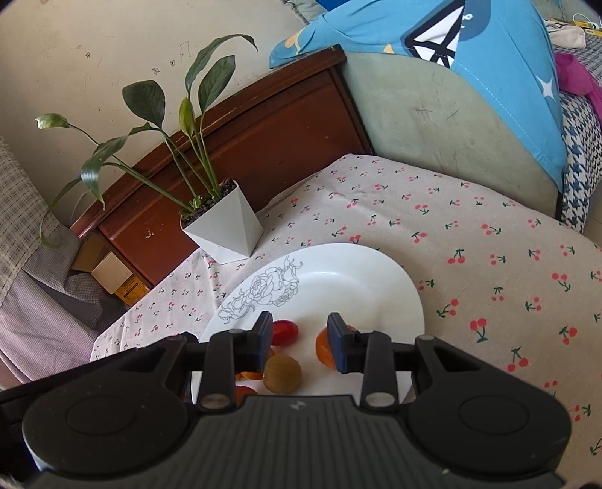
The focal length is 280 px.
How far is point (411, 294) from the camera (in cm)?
18.3
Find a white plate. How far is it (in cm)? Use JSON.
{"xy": [354, 281], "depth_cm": 23.0}
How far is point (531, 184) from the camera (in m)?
0.20
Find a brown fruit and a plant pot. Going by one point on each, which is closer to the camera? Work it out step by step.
Brown fruit: at (283, 371), depth: about 17.4 cm
Plant pot: at (228, 231), depth: about 33.3 cm
Comparison: 17.4 < 33.3
Closer to the camera: brown fruit
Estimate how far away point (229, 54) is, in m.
0.61
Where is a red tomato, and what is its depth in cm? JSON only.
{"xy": [285, 330], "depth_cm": 21.1}
